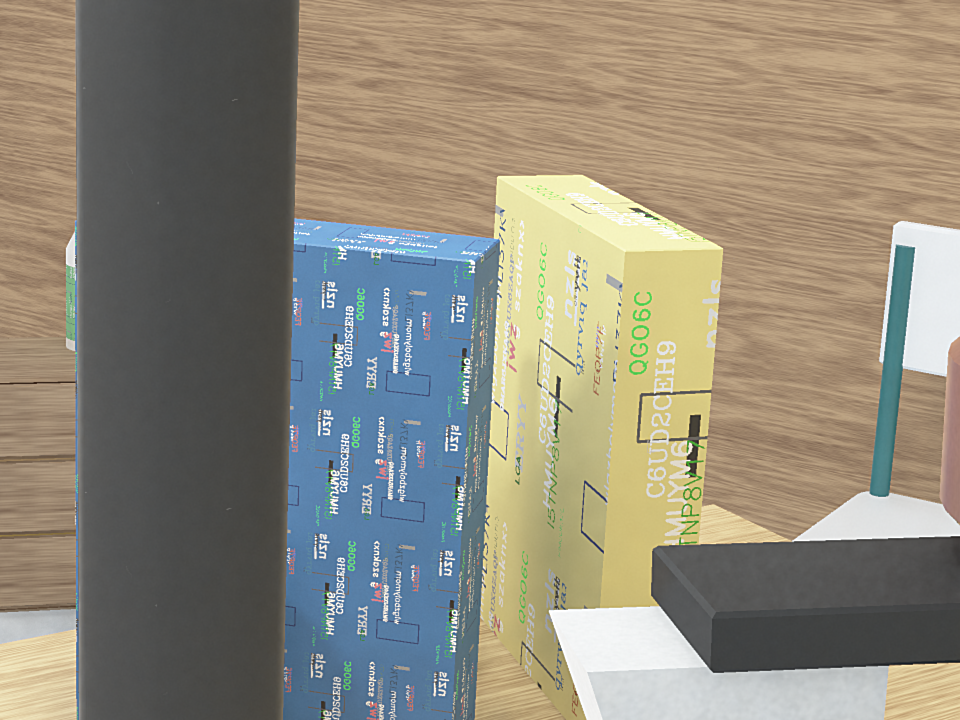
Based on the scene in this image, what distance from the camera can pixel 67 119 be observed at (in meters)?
3.883

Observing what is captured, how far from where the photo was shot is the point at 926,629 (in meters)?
0.197

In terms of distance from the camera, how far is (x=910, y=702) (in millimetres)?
1213

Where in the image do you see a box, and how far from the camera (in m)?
(591, 409), 1.110 m

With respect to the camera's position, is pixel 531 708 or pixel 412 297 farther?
pixel 531 708

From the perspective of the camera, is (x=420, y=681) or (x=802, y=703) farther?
(x=420, y=681)

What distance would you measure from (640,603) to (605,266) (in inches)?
7.27

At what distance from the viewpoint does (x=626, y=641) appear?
20.3 centimetres

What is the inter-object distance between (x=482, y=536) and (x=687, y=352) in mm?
145

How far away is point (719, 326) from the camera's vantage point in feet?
10.733

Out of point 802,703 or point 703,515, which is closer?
point 802,703

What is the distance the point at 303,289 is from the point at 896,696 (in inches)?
18.09

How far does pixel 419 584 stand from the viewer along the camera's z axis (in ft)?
3.364

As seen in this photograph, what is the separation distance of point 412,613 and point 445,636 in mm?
20

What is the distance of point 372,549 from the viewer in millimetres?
1027

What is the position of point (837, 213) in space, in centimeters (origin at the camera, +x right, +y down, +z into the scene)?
(53.9, -22.1, 313.0)

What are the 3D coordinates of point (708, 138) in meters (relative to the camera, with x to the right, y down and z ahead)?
(0.354, -0.343, 3.214)

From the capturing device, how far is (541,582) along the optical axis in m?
1.195
